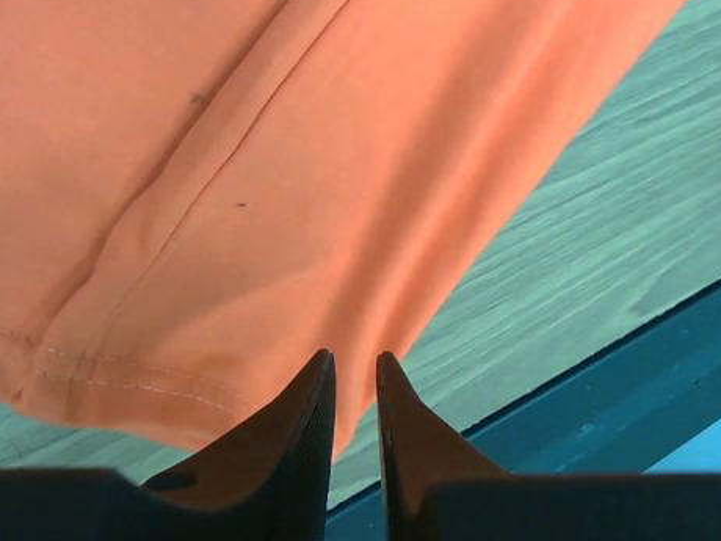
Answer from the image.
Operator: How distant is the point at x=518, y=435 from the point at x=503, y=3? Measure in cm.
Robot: 20
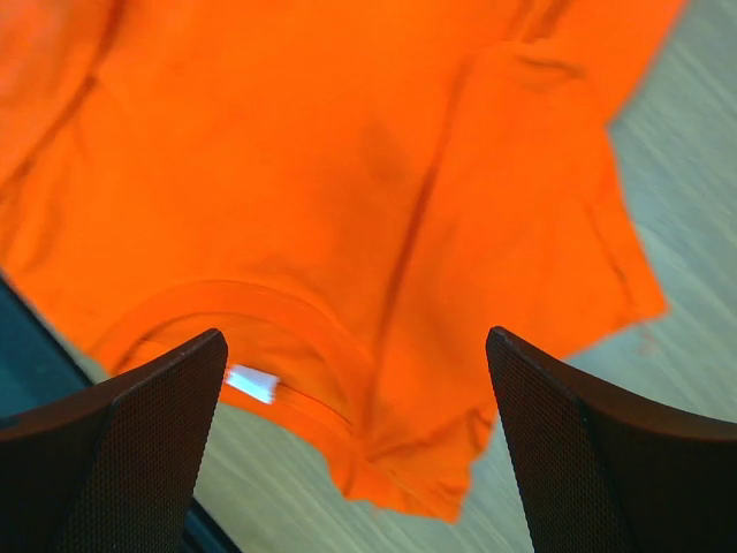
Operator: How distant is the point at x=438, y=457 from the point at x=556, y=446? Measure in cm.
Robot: 16
